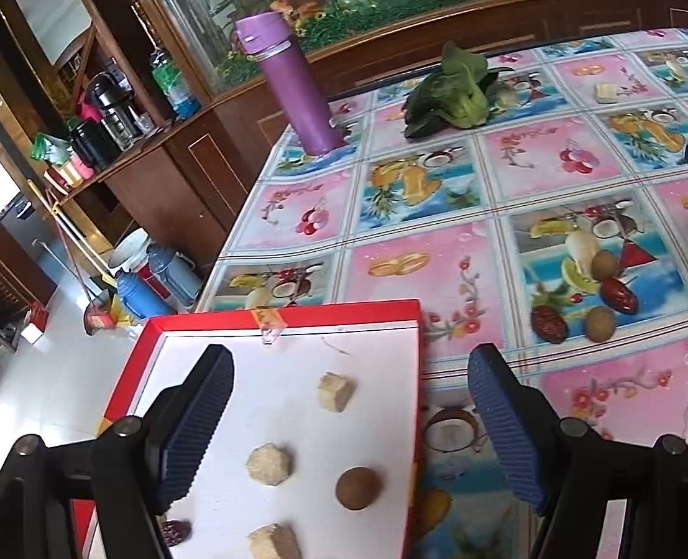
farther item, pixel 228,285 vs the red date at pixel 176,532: pixel 228,285
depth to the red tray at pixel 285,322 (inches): 12
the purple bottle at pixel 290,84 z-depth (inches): 18
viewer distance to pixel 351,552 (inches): 7
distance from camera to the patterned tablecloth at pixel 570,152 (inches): 13
